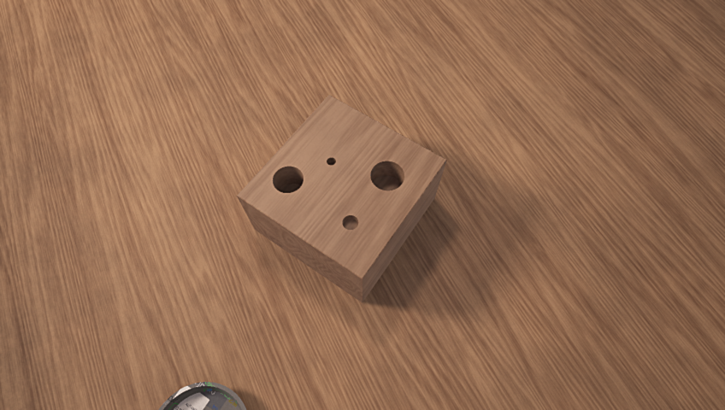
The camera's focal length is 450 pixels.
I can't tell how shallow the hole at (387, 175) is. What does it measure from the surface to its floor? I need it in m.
0.019
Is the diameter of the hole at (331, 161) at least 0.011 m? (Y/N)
N
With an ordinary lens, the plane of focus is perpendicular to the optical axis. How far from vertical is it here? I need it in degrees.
64
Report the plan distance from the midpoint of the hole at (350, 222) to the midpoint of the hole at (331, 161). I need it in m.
0.047
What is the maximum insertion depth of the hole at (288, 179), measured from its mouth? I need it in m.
0.024
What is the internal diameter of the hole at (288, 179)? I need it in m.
0.021
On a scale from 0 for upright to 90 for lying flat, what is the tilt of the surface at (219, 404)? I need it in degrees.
90
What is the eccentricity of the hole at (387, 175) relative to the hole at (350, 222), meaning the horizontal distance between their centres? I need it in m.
0.042
